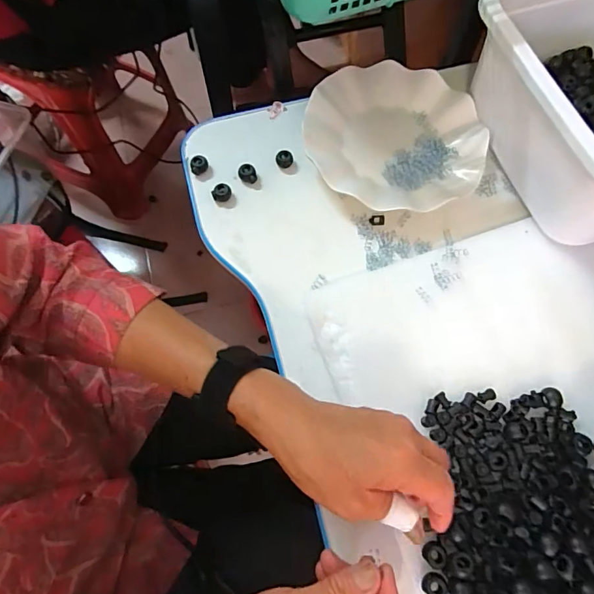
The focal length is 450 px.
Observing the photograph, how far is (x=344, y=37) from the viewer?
3.269 feet

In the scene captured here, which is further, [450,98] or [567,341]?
[450,98]

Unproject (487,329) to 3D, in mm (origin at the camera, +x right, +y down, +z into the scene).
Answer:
(171, 29, 404)

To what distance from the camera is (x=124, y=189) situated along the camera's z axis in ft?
3.65

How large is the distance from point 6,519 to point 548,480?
39.1 centimetres

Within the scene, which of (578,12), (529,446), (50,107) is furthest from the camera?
(50,107)

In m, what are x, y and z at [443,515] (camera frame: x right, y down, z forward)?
(0.098, 0.146, 0.303)

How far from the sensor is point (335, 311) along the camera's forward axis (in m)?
0.41

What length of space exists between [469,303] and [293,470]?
0.757 ft

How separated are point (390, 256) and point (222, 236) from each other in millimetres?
164

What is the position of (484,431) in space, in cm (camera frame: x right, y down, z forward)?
(15.3, 10.9, 36.6)

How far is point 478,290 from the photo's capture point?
41.6 cm

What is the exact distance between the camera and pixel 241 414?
296 millimetres

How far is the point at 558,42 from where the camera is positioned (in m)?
0.47

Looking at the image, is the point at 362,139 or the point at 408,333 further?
the point at 362,139

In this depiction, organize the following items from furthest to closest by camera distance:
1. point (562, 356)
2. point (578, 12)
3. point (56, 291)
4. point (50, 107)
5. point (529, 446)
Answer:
point (50, 107), point (578, 12), point (562, 356), point (529, 446), point (56, 291)

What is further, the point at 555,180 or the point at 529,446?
the point at 555,180

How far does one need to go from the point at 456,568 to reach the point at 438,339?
17.3cm

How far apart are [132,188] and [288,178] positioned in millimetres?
771

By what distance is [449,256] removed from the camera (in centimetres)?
42.2

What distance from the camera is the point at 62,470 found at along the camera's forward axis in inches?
14.39

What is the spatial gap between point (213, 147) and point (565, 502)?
1.479 ft

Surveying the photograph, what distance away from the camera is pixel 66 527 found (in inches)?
14.01
